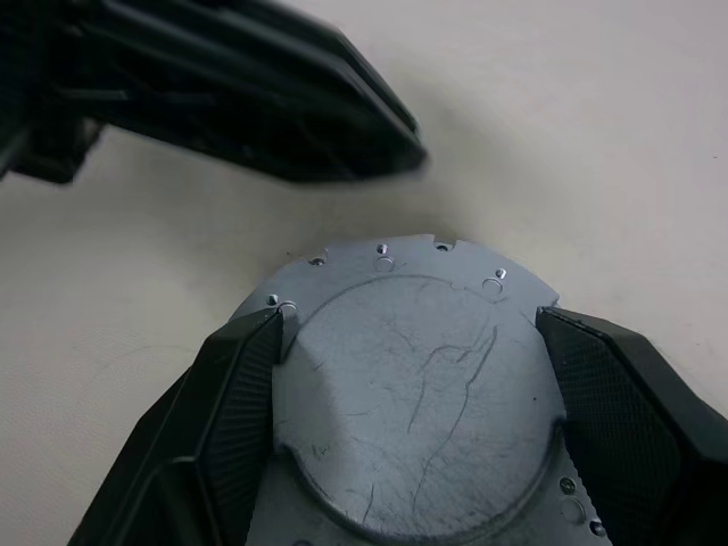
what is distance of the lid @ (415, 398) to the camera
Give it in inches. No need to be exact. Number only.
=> 3
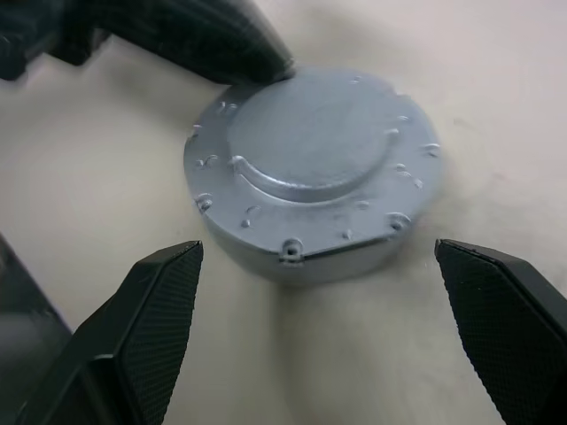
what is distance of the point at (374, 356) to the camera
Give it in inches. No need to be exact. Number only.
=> 5
